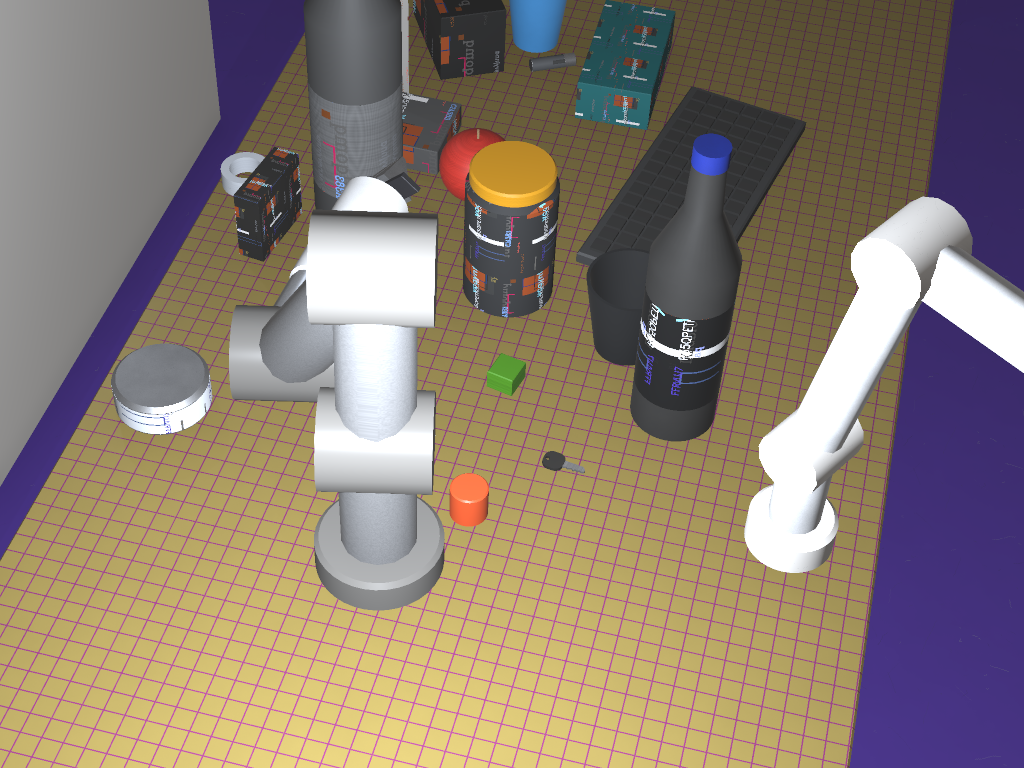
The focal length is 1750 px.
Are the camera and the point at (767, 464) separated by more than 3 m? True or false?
False
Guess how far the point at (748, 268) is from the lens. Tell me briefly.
1.70 m, roughly.
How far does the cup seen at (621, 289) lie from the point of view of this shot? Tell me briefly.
Roughly 1.62 m.
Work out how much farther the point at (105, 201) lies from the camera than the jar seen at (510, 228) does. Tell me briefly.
It's 0.86 m farther away.
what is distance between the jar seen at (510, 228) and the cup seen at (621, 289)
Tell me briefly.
Around 0.13 m.
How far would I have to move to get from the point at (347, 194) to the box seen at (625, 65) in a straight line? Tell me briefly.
Straight line: 0.43 m.
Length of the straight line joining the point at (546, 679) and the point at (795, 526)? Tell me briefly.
About 0.24 m apart.
